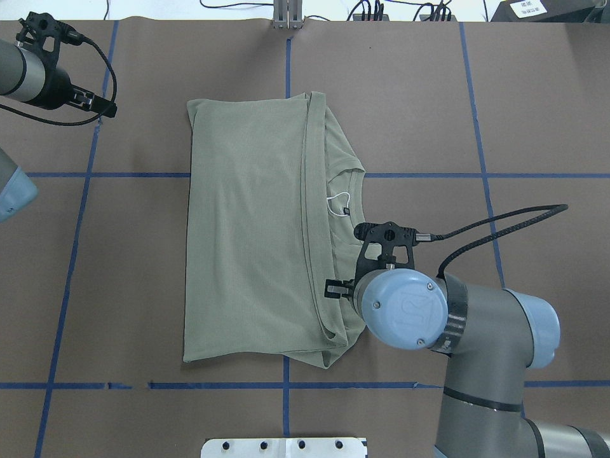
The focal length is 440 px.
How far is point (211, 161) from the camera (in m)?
0.89
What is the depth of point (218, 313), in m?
0.77
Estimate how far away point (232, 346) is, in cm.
75.6
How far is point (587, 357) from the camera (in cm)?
78.4
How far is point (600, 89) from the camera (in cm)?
98.1
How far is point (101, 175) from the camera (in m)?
0.90
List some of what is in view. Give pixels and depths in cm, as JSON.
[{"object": "aluminium clamp post", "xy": [287, 13], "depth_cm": 99.0}]
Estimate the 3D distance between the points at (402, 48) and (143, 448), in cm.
95.8
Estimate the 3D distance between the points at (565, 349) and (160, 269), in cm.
74.4
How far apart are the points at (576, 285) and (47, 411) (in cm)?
95.5
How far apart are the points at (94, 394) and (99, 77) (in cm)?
65.8
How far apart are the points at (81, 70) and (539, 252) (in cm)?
103.0
